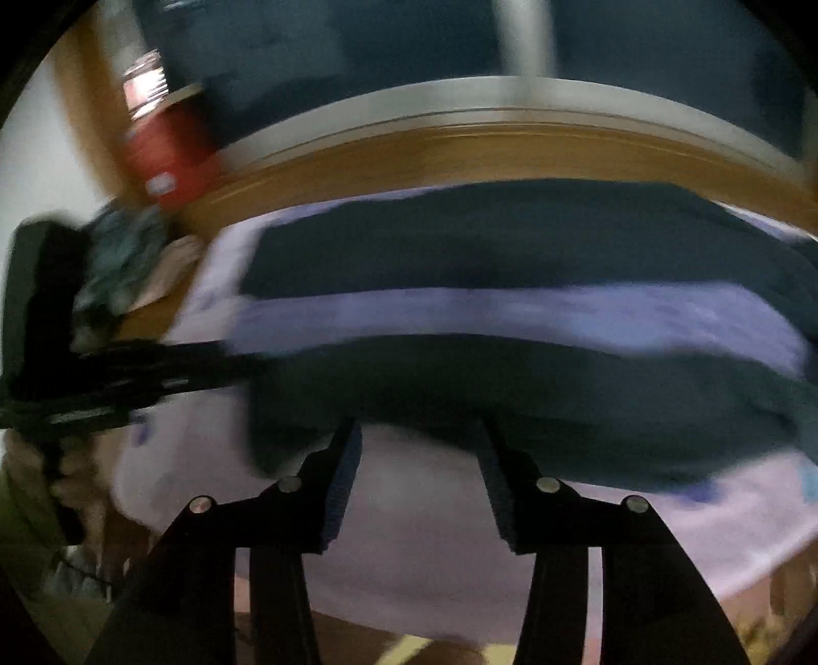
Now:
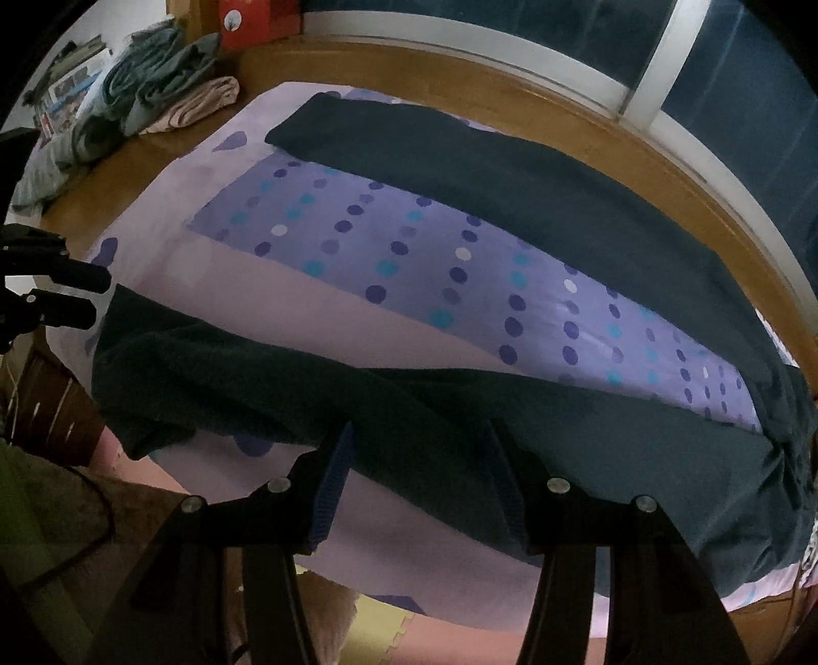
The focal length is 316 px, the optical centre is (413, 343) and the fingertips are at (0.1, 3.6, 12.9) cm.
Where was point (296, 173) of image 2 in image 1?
[271, 316]
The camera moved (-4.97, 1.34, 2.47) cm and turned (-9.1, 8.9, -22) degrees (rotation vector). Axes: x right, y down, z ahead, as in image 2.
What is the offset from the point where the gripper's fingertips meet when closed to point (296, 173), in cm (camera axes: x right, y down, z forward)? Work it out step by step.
Same point in image 1: (271, 316)
Lens distortion: too large to triangulate
Depth ~ 20.3 cm
Right of the camera ~ -8.9 cm
Down from the camera ~ -13.0 cm
From the fingertips = (right, down, depth) - fingertips = (-8.9, -13.0, 20.3) - (0.1, 3.6, 12.9) = (-9.0, -16.6, 7.4) cm
Between the fingers? no
